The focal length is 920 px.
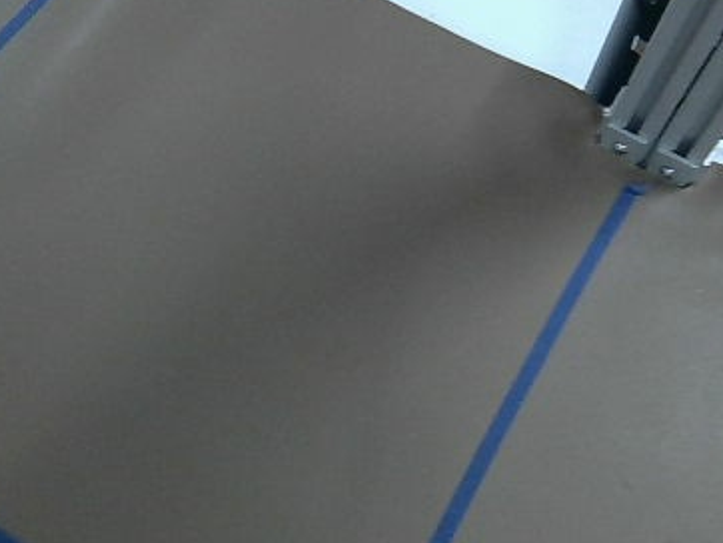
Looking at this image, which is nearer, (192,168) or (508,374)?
(508,374)

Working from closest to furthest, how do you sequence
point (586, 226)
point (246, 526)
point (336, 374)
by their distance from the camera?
point (246, 526)
point (336, 374)
point (586, 226)

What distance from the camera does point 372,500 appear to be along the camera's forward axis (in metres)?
0.486

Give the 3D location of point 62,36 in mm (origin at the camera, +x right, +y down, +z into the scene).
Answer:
(-192, -151, 596)

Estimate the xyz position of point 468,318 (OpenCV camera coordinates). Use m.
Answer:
(0.062, 0.027, 0.529)

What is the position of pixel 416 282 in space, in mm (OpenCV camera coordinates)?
(32, 6, 537)

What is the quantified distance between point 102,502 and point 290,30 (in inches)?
12.43

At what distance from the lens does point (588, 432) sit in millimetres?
505

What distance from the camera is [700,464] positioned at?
50.0 centimetres

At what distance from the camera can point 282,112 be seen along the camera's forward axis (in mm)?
580

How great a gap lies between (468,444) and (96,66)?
33.0 centimetres

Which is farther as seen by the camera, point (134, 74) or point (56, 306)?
point (134, 74)

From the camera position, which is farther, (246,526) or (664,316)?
(664,316)

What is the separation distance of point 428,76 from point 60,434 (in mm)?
310

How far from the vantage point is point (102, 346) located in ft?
1.687

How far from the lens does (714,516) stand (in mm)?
489

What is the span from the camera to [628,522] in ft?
1.593

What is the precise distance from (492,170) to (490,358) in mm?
122

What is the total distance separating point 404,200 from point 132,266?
0.539 ft

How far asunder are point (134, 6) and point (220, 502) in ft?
1.078

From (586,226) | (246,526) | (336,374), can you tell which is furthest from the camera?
(586,226)

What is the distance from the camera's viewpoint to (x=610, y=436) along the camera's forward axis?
1.654 feet

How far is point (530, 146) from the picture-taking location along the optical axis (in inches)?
22.71
